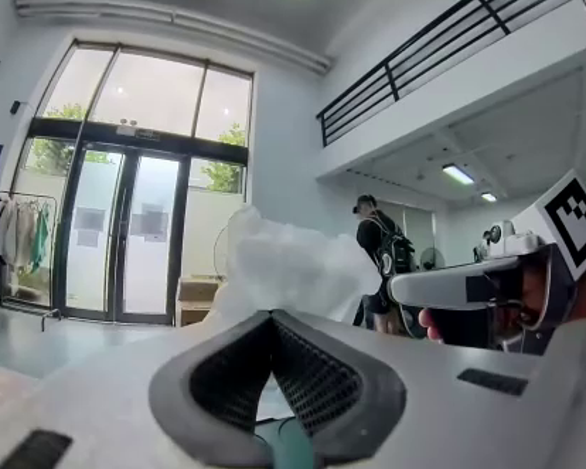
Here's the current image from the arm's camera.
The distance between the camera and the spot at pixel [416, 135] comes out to 2.22 m.
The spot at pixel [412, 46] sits 2.09 m from the camera.
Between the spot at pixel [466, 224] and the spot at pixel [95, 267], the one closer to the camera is the spot at pixel [95, 267].
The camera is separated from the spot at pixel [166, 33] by 2.31 m.
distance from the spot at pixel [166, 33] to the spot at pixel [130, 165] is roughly 2.51 m
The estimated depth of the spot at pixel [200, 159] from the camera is 2.97 m.
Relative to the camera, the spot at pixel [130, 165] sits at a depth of 2.40 m.
